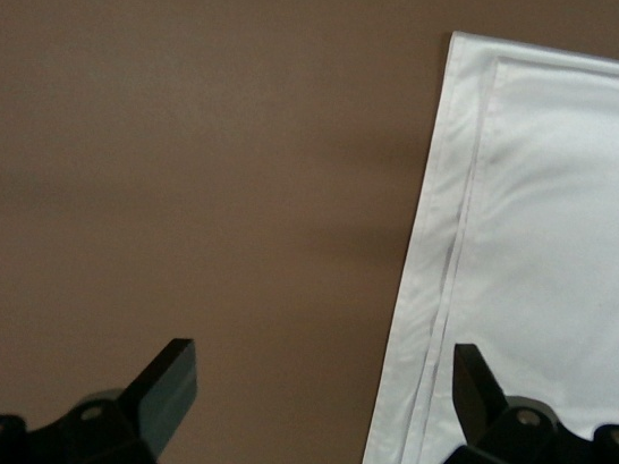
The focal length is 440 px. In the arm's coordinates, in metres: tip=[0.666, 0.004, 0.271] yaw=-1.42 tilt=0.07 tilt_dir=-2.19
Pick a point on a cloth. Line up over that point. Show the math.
Cloth: pixel (559, 254)
Going straight down, the gripper lands at: (328, 223)
Error right in the picture ≈ 0.238 m
Error up in the picture ≈ -0.039 m
Picture right, in the arm's axes = (cos(yaw), sin(yaw)) = (cos(-1.42), sin(-1.42)) = (0.150, -0.989)
Picture up, in the arm's axes = (-sin(yaw), cos(yaw)) = (0.989, 0.150)
Move = error right * picture right + error up * picture up = 0.238 * (0.150, -0.989) + (-0.039) * (0.989, 0.150) = (-0.003, -0.241) m
Goal = tip + move = (0.666, 0.004) + (-0.003, -0.241) = (0.663, -0.237) m
Length of the move = sqrt((-0.003)^2 + (-0.241)^2) = 0.241 m
Lined up to begin with (within 0.02 m)? 0.241 >= 0.02, so no
